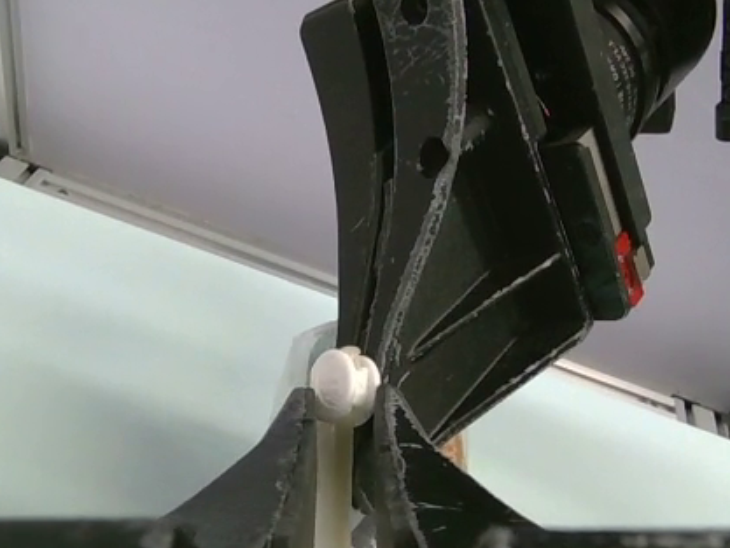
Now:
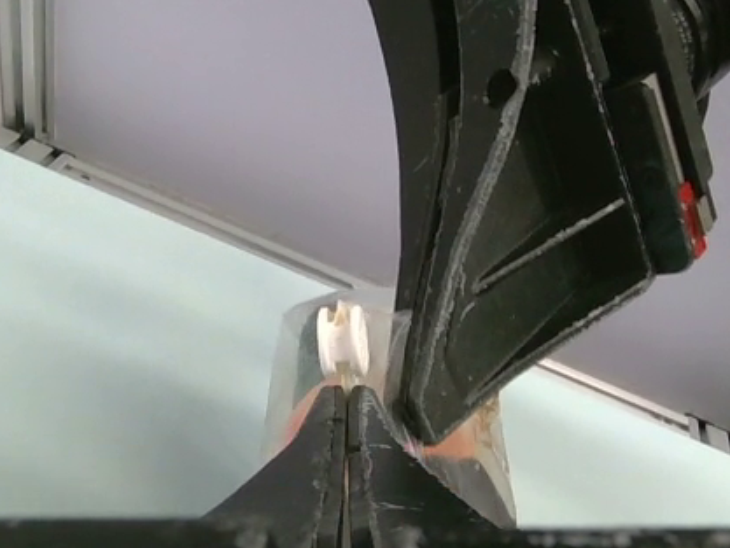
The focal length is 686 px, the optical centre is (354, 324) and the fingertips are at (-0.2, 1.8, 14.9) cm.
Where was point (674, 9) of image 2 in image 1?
[613, 44]
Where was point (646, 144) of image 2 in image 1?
[582, 201]
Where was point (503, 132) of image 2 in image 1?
[435, 204]
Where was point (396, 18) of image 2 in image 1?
[330, 68]
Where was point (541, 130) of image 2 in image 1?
[480, 185]
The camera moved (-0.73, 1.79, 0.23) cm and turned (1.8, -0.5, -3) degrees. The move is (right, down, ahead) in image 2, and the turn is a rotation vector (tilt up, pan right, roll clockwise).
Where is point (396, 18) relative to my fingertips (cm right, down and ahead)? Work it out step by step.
Same point in image 1: (330, 68)
Lens distortion: small
Corrected for the turn = (330, 68) rotated by (-1.8, 0.5, 3) degrees = (349, 92)
Shift in y = 92 - 18 = 74 px
Pixels from centre = 92 - 324 = -232 px
Depth = (focal length * move down - pixels from centre * move ahead) / shift = (686 * 1.79 - (-232) * 0.23) / 74 = (1227.94 - (-53.36)) / 74 = 1281.3 / 74 = 17.3 cm
Right of the camera = (x - centre x) * depth / focal length = (396 - 354) * 17.3 / 686 = 1.1 cm
Down from the camera = (y - centre y) * depth / focal length = (18 - 324) * 17.3 / 686 = -7.7 cm
From the fingertips = (right, down, depth) - fingertips = (1.1, -7.7, 17.3) - (-0.2, 1.8, 14.9) = (1.3, -9.5, 2.4) cm
Between the fingers? no
